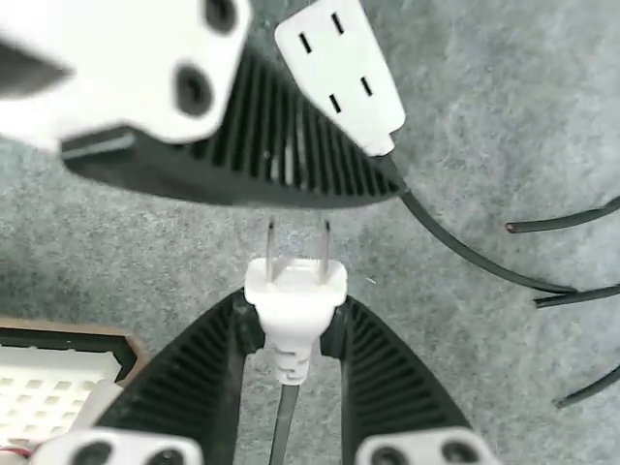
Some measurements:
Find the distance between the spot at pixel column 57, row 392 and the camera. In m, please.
Roughly 0.189 metres.
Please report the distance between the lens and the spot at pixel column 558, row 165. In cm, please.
About 19.9 centimetres from the camera.
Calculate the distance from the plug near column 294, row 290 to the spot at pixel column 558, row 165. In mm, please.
Approximately 148 millimetres.
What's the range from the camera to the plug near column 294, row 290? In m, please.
That's 0.120 metres.
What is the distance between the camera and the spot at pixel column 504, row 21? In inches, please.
About 6.9 inches.
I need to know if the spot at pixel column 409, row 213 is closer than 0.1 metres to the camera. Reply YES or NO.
NO
